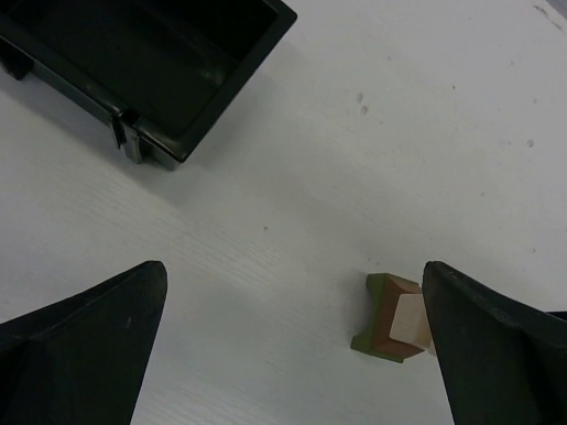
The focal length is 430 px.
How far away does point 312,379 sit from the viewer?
0.309m

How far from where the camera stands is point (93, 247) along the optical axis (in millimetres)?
283

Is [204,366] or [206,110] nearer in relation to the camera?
[206,110]

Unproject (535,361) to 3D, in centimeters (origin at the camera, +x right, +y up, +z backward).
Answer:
(4.5, -2.7, -7.3)

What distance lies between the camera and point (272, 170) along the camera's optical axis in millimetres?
325

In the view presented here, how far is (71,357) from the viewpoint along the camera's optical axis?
9.6 cm

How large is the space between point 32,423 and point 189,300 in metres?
0.213

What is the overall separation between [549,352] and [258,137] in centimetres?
27.7

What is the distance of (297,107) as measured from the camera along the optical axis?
13.36 inches

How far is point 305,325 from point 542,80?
34.6cm

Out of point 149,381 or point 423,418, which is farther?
point 423,418

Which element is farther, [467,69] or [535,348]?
[467,69]

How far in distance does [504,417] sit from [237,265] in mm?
235

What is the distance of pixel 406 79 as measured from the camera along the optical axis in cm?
37.3

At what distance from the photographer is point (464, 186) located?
37.2 cm

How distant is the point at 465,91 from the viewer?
1.276 feet

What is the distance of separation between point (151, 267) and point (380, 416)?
252mm

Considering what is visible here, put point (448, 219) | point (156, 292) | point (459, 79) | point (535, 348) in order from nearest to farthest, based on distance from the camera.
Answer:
point (535, 348), point (156, 292), point (448, 219), point (459, 79)

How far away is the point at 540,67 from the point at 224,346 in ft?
1.335

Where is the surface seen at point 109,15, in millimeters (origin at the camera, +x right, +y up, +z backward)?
(-121, 137, -309)

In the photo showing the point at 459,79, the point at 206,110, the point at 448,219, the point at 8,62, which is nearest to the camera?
the point at 206,110

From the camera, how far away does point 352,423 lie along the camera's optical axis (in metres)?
0.311

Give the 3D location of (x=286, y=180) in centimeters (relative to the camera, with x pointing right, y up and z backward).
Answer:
(0.3, 2.4, -32.7)
